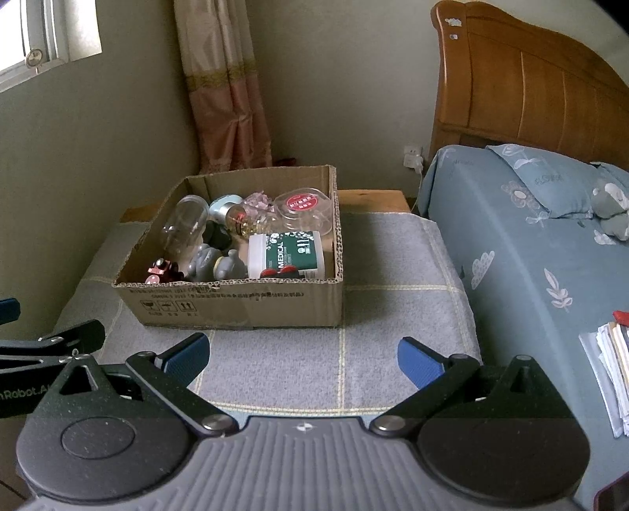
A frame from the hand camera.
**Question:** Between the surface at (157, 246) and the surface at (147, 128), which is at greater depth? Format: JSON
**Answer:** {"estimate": "surface at (147, 128)"}

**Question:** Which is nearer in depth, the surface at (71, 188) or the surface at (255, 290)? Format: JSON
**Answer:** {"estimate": "surface at (255, 290)"}

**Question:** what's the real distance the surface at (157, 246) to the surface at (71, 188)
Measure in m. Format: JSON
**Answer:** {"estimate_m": 0.270}

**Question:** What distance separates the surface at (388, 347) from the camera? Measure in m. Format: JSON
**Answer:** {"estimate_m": 0.295}

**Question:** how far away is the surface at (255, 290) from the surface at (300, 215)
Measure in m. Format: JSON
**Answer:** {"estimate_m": 0.141}

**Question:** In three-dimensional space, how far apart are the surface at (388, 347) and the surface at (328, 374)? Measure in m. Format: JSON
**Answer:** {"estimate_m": 0.070}

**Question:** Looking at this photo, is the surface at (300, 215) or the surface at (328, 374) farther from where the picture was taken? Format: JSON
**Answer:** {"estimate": "surface at (300, 215)"}

